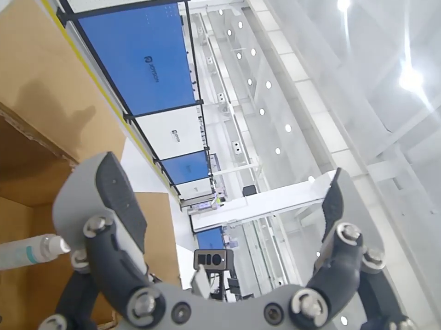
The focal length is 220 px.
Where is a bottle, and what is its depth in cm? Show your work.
Position in the image: (23, 252)
Opposite edges: (25, 239), (31, 265)
Size in pixels = √((31 − 25)² + (265 − 239)²) = 27 px
Physical size ≈ 3.8 cm
Depth = focal length × physical size ÷ size in pixels = 220 × 3.8 ÷ 27 = 31.0 cm
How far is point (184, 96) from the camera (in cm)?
302.9
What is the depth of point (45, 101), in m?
0.253
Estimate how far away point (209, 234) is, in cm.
692.8
